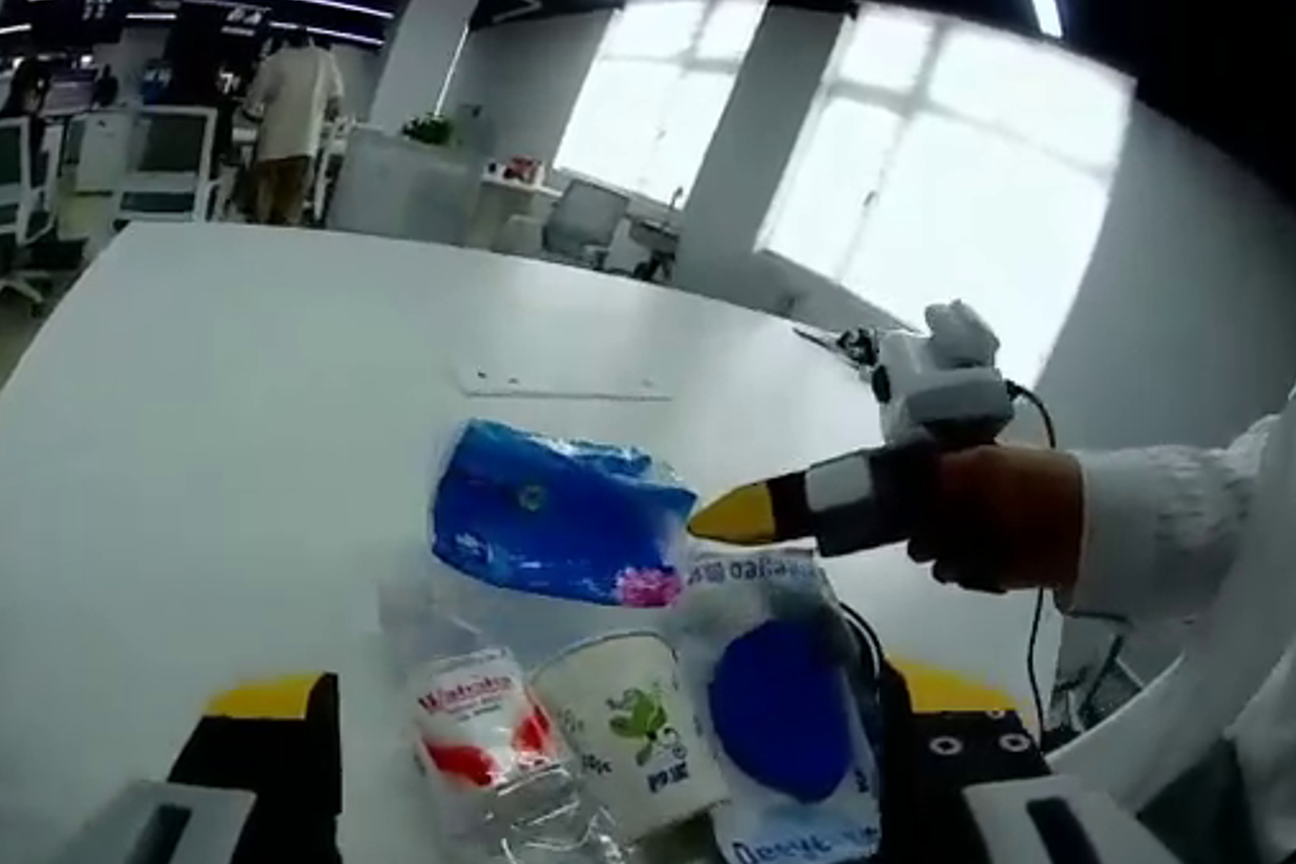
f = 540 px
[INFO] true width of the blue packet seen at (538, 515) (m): 0.078
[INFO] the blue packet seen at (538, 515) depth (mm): 254
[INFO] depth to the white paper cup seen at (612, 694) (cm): 19.3
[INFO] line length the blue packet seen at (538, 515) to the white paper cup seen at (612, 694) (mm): 94
